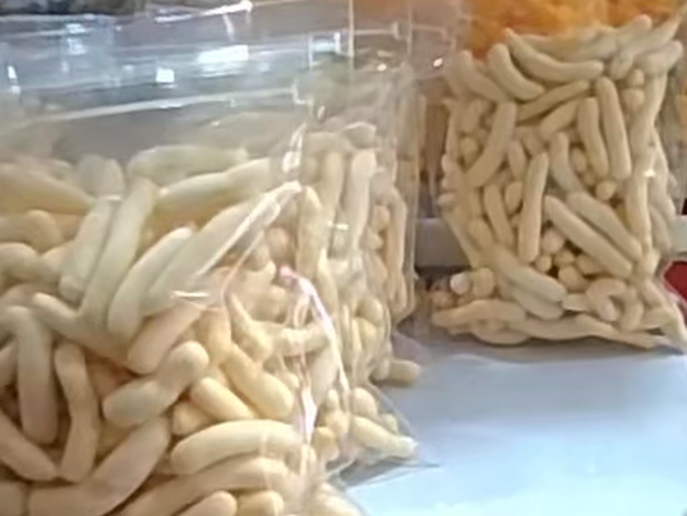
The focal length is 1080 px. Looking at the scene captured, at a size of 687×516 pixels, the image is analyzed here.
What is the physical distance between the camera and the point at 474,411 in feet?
1.49

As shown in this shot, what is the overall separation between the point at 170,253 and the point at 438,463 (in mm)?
169

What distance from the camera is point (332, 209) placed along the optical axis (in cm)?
39.5

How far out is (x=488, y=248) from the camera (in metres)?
0.49

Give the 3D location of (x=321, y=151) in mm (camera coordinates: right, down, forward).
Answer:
(-8, -39, 398)

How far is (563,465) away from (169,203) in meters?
0.19

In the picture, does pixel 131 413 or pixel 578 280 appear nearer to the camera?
pixel 131 413

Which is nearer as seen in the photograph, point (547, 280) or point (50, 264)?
point (50, 264)

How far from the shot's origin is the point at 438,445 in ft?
1.40

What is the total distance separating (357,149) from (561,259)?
0.13m

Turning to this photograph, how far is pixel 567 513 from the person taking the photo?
1.245ft

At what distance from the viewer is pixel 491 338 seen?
0.50m

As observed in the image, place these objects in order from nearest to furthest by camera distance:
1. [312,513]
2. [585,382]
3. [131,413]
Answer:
1. [131,413]
2. [312,513]
3. [585,382]

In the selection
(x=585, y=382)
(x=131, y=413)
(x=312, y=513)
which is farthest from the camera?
(x=585, y=382)

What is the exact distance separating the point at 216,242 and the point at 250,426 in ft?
0.17

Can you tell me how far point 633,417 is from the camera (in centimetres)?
44.6

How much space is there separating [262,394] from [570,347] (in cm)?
24.6

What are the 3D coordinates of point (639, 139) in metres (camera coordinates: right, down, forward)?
(0.132, -0.053, 0.479)

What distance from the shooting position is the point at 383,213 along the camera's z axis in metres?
0.47

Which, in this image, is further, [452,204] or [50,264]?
[452,204]

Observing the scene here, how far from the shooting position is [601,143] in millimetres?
479

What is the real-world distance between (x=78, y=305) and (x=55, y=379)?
21 mm

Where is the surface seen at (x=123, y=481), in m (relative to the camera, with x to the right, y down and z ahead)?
(-0.058, 0.059, 0.285)
